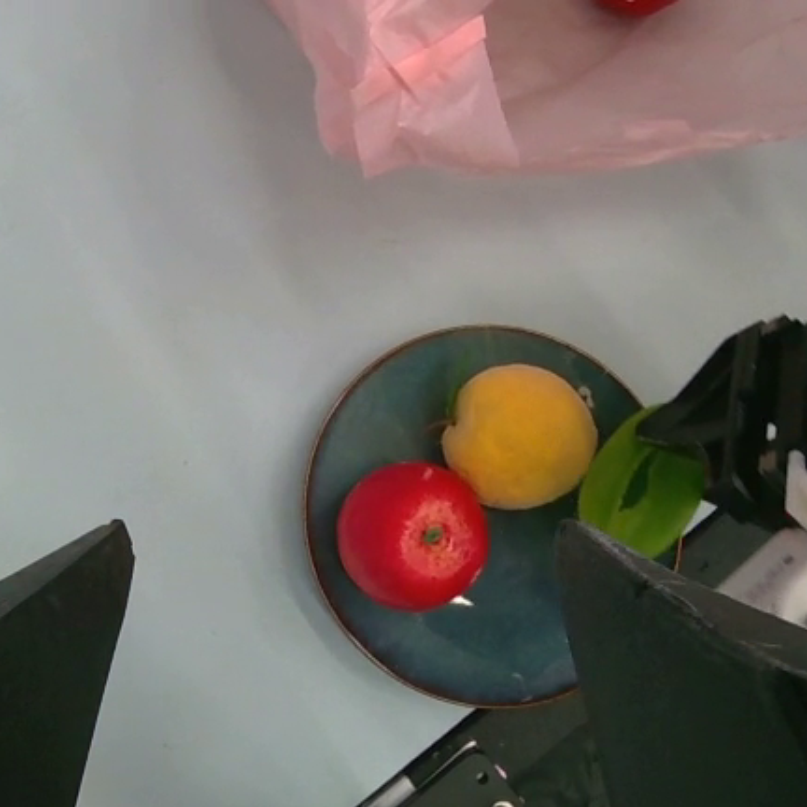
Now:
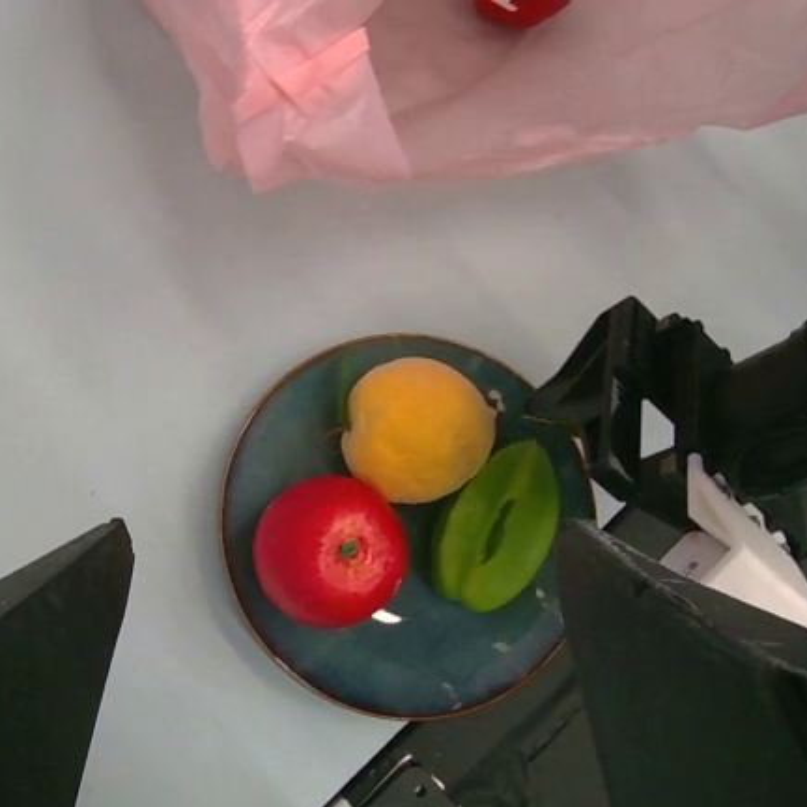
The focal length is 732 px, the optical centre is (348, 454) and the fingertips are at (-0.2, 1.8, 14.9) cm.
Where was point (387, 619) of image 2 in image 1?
[464, 607]
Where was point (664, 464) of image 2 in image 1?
[763, 462]
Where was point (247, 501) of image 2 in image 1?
[333, 481]
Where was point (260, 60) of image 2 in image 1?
[380, 48]
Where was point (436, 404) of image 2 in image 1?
[545, 411]
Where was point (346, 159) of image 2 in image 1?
[456, 147]
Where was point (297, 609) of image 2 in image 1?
[376, 589]
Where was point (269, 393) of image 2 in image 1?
[361, 376]
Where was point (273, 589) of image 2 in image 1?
[354, 567]
